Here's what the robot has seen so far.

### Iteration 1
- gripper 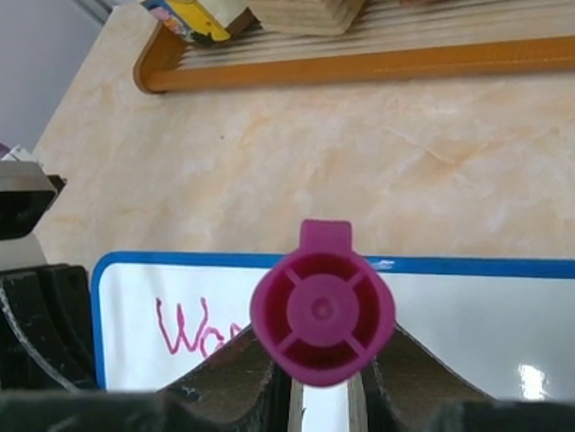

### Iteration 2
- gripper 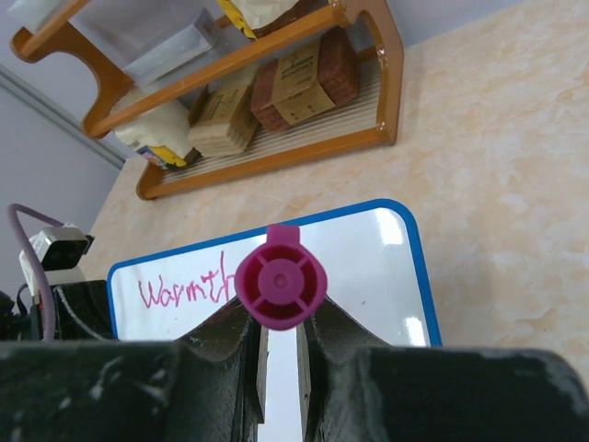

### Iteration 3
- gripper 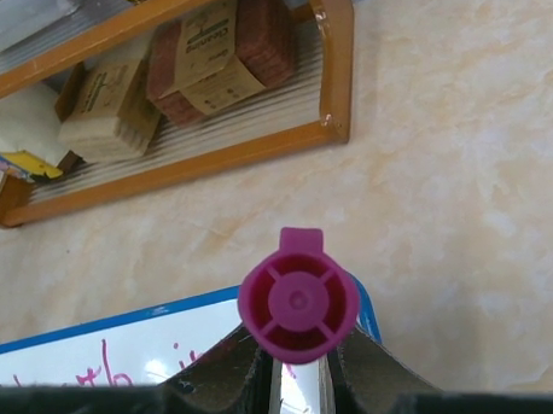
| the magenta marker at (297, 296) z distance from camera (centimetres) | 7.3 |
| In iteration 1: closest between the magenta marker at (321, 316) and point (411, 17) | magenta marker at (321, 316) |
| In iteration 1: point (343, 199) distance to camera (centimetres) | 41.4 |
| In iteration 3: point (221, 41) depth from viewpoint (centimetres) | 46.1 |
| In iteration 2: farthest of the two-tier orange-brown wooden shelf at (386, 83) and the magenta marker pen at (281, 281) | two-tier orange-brown wooden shelf |
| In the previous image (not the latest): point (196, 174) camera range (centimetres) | 62.9 |
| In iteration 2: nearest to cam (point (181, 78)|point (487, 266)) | point (487, 266) |
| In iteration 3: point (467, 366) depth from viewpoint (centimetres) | 27.9 |
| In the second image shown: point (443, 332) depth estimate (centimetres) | 29.7 |
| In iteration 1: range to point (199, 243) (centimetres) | 48.2 |
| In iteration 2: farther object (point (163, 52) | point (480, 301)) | point (163, 52) |
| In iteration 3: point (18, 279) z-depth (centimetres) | 60.1 |
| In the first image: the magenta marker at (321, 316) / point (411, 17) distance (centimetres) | 42.4 |
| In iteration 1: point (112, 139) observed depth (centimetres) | 64.4 |
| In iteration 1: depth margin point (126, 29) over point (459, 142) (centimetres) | 37.7 |
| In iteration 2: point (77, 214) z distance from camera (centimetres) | 83.1 |
